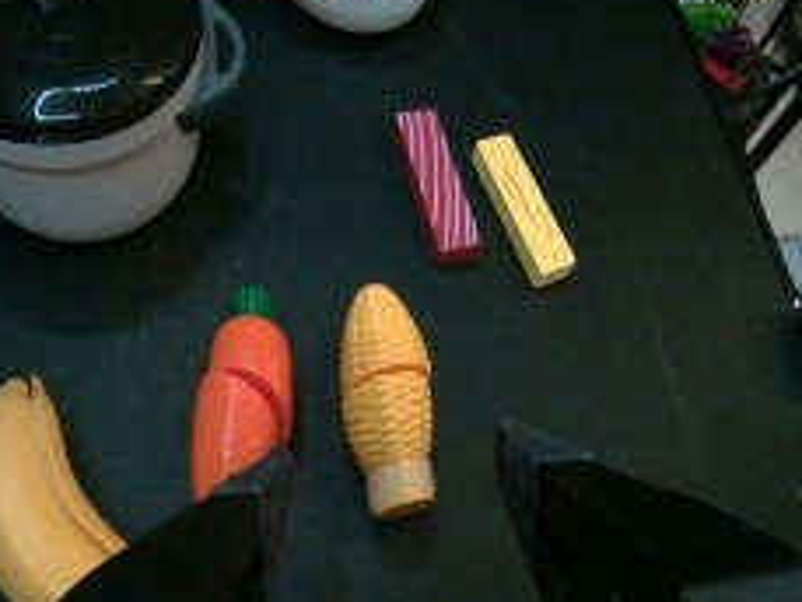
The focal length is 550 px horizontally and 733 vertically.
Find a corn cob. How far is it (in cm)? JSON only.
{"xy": [390, 393], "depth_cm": 21.6}
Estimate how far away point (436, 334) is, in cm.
27.5
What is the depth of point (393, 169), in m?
0.307
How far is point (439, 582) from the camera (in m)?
0.231
